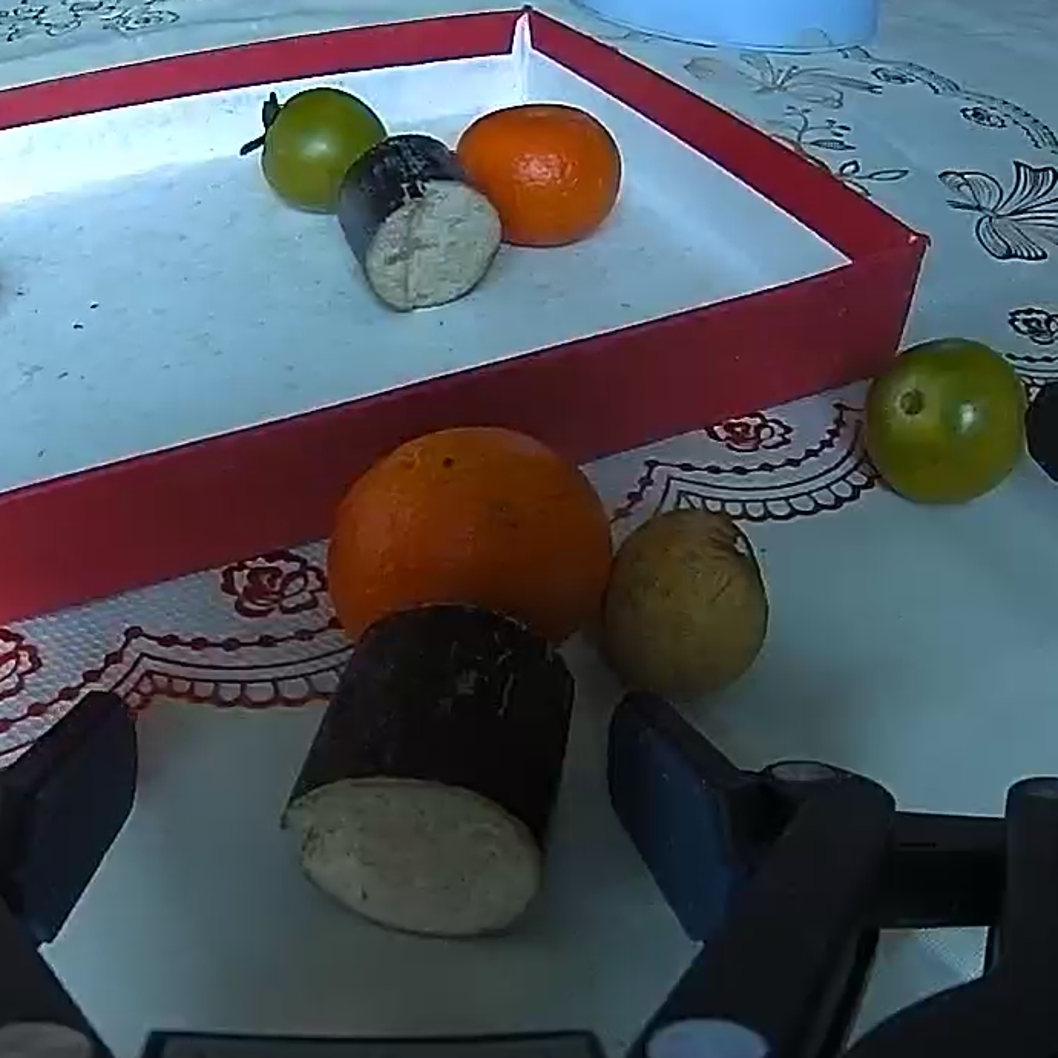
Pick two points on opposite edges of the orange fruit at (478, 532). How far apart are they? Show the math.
Real size ≈ 4.3 cm
Edges: (329, 528), (613, 536)
Apparent size = sqrt((613 - 329)^2 + (536 - 528)^2) = 284 px
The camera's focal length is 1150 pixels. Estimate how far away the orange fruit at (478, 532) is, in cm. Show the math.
Distance = focal length * real size / apparent size = 1150 * 4.3 / 284 = 17.4 cm
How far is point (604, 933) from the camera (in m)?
0.14
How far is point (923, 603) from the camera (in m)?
0.19
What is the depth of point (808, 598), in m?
0.19
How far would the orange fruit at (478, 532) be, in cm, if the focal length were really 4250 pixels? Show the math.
Distance = focal length * real size / apparent size = 4250 * 4.3 / 284 = 64.3 cm
